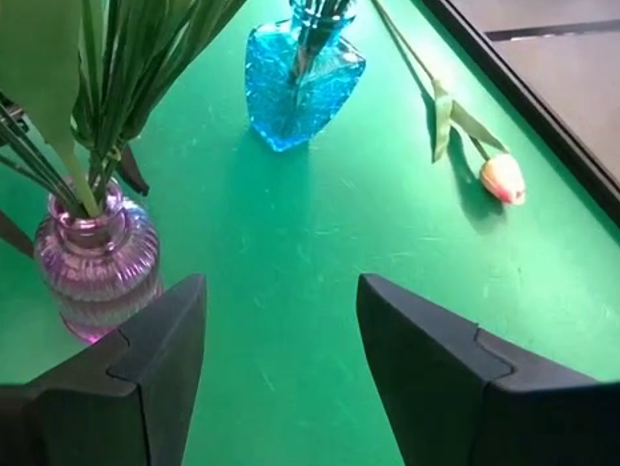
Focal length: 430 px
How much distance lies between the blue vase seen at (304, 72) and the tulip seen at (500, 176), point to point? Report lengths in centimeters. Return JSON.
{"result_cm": 20.6}

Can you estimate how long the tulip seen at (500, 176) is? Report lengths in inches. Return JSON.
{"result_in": 1.8}

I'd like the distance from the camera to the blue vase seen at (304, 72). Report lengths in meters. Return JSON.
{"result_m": 0.304}

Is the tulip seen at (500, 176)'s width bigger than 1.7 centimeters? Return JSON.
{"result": true}

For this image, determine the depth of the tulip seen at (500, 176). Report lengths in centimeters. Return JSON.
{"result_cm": 37.6}

